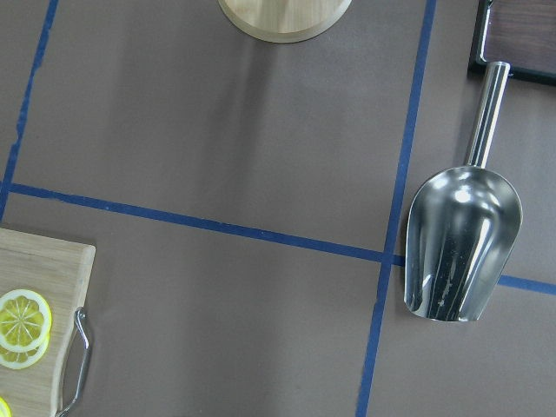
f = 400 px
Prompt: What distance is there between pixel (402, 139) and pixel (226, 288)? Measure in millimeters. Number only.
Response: 233

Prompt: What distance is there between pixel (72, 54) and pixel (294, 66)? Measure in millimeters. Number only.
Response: 238

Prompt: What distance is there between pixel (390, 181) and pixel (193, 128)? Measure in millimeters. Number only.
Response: 209

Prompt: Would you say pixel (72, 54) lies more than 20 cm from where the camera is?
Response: Yep

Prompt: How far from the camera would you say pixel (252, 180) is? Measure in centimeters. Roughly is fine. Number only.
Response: 41

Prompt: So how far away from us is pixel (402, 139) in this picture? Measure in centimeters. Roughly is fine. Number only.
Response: 41

